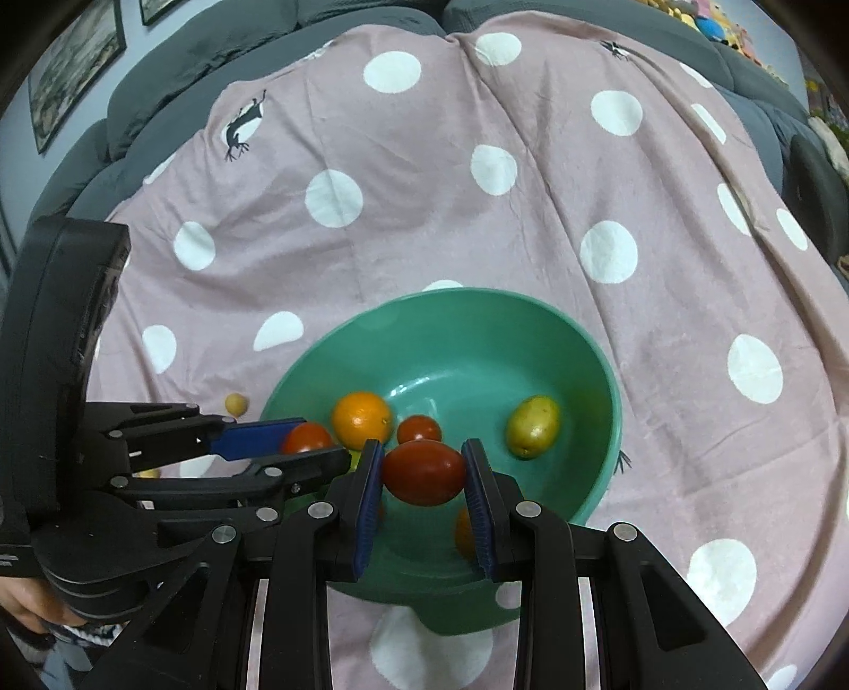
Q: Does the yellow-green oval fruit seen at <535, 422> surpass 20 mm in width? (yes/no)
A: Yes.
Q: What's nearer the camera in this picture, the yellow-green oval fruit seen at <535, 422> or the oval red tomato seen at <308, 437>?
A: I'd say the oval red tomato.
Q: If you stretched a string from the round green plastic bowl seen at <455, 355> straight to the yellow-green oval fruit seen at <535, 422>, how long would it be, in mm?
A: Best guess: 92 mm.
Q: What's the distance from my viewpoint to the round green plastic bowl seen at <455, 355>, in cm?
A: That's 26.1 cm.
